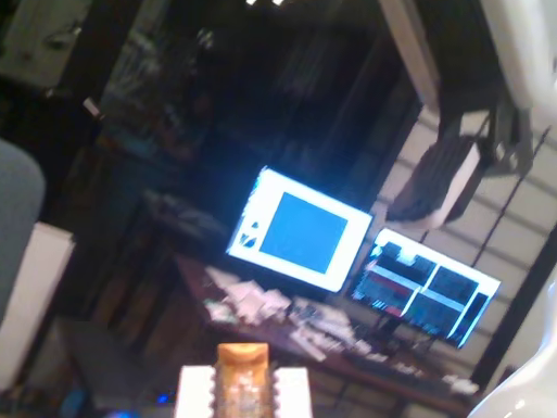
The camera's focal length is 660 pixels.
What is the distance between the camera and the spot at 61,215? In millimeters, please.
2502 mm
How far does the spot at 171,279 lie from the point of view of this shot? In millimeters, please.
2208 mm
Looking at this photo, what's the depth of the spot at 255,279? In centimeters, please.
227.0 cm
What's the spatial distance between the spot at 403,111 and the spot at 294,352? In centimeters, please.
132.7 cm
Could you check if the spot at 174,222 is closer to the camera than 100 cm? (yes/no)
no
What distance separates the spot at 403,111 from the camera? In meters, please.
2.783 m
